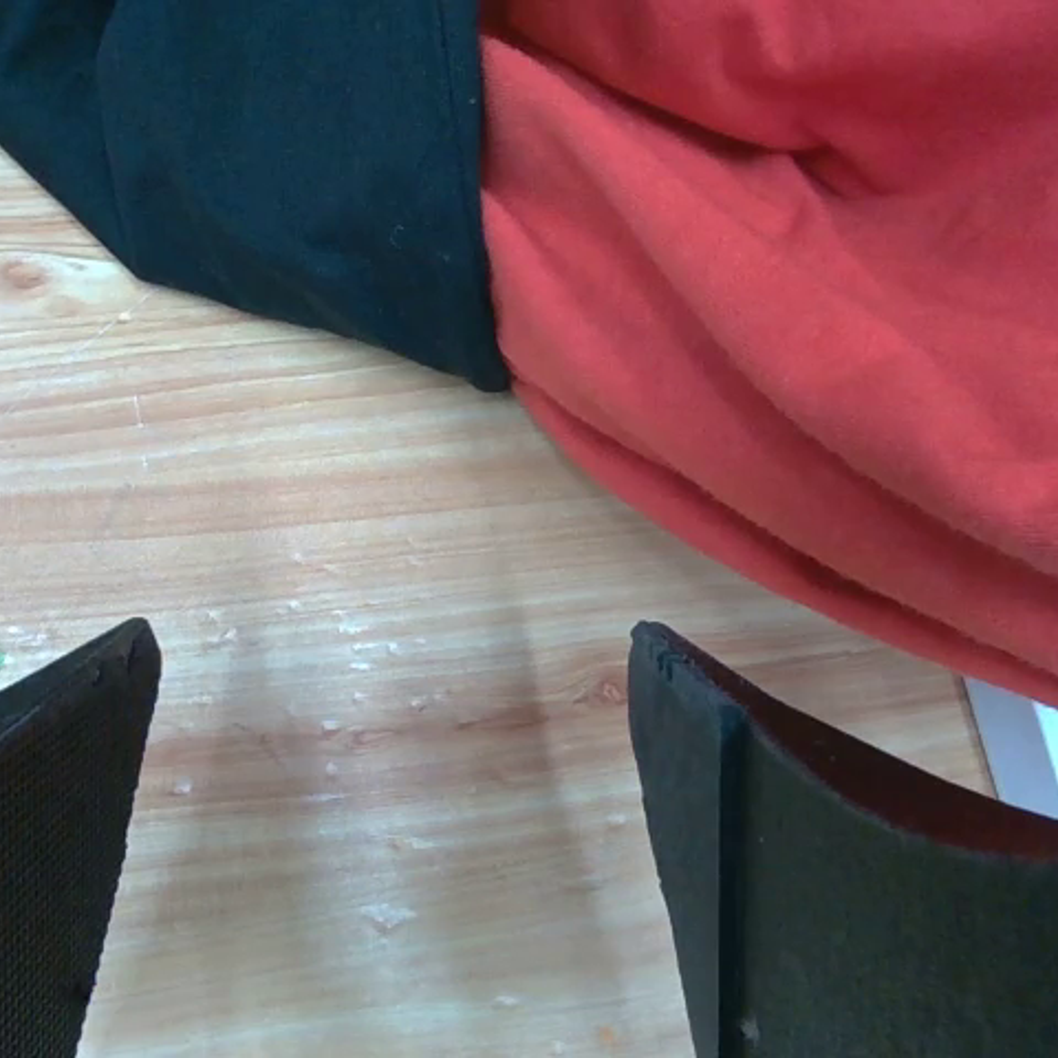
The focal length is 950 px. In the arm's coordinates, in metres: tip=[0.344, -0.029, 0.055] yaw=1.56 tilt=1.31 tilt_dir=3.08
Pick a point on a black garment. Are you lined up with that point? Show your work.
Black garment: at (250, 131)
Spot straight below the gripper: (364, 714)
Gap right in the image ~ -0.030 m
Gap up in the image ~ 0.098 m
Image right, in the arm's axes = (cos(yaw), sin(yaw)) = (cos(1.56), sin(1.56)) = (0.011, 1.000)
Image up, in the arm's axes = (-sin(yaw), cos(yaw)) = (-1.000, 0.011)
Move = gap right * image right + gap up * image up = -0.030 * (0.011, 1.000) + 0.098 * (-1.000, 0.011) = (-0.098, -0.029) m
New position = tip + move = (0.344, -0.029) + (-0.098, -0.029) = (0.246, -0.058) m
Length of the move = sqrt((-0.098)**2 + (-0.029)**2) = 0.102 m
Lined up (within 0.02 m)? 0.102 >= 0.02, so no
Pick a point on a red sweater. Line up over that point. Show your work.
Red sweater: at (937, 252)
Spot straight below the gripper: (364, 714)
Gap right in the image ~ 0.123 m
Gap up in the image ~ 0.101 m
Image right, in the arm's axes = (cos(yaw), sin(yaw)) = (cos(1.56), sin(1.56)) = (0.011, 1.000)
Image up, in the arm's axes = (-sin(yaw), cos(yaw)) = (-1.000, 0.011)
Move = gap right * image right + gap up * image up = 0.123 * (0.011, 1.000) + 0.101 * (-1.000, 0.011) = (-0.100, 0.124) m
New position = tip + move = (0.344, -0.029) + (-0.100, 0.124) = (0.244, 0.095) m
Length of the move = sqrt((-0.100)**2 + 0.124**2) = 0.159 m
Lined up already (within 0.02 m)? 0.159 >= 0.02, so no
